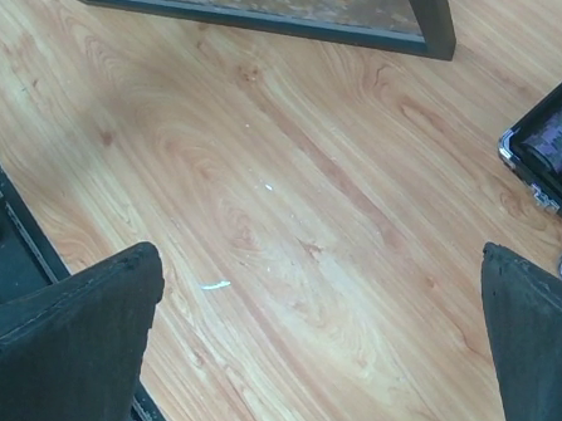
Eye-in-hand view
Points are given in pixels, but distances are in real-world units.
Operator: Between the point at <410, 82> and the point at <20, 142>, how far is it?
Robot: roughly 0.441 metres
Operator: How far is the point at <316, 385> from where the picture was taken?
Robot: roughly 0.470 metres
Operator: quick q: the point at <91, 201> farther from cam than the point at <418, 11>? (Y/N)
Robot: Y
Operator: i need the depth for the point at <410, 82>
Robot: roughly 0.501 metres
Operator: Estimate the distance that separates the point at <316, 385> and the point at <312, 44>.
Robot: roughly 0.328 metres
